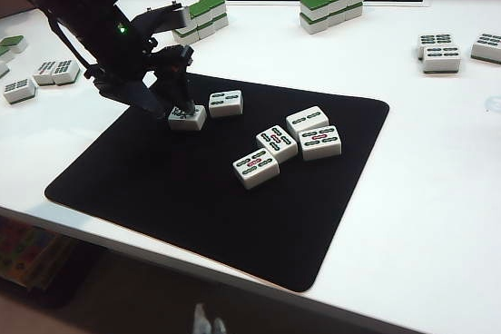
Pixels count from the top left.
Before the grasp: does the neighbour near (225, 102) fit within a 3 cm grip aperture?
No
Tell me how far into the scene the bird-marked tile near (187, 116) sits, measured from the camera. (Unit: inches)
21.6 in
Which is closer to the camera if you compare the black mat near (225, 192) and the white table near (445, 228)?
The white table
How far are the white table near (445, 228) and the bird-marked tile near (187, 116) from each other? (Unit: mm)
335 mm
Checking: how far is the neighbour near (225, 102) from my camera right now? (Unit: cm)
55.7 cm
